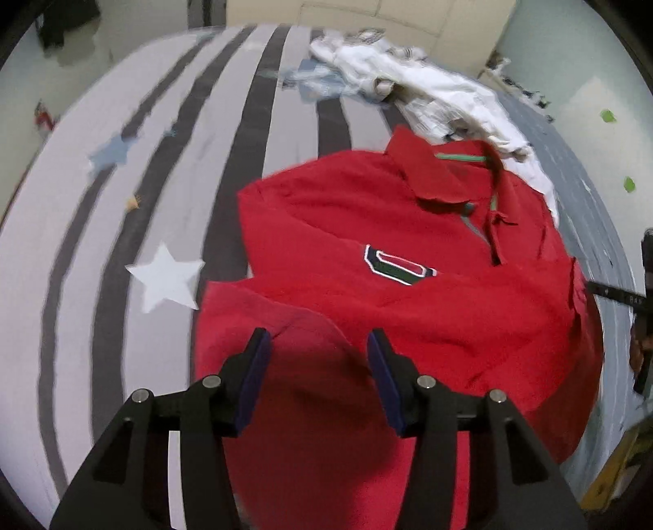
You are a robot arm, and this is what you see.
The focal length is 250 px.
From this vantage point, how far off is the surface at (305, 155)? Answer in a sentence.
The camera is separated from the surface at (305, 155) by 9.5 inches.
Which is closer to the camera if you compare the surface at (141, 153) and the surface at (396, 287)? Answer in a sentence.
Checking the surface at (141, 153) against the surface at (396, 287), the one with less depth is the surface at (396, 287).
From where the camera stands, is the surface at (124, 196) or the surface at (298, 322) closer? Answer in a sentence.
Between the surface at (124, 196) and the surface at (298, 322), the one more in the foreground is the surface at (298, 322).
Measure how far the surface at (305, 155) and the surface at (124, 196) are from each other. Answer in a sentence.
The 3D distance between the surface at (305, 155) and the surface at (124, 196) comes to 7.8 inches.
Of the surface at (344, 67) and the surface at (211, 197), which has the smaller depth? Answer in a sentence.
Out of the surface at (344, 67) and the surface at (211, 197), closest to the camera is the surface at (211, 197).
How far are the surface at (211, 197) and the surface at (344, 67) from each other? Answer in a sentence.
In the real scene, the surface at (211, 197) and the surface at (344, 67) are separated by 13.4 inches, point to point.
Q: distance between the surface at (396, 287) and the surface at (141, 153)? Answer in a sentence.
A string stretched from the surface at (396, 287) to the surface at (141, 153) would measure 12.2 inches.
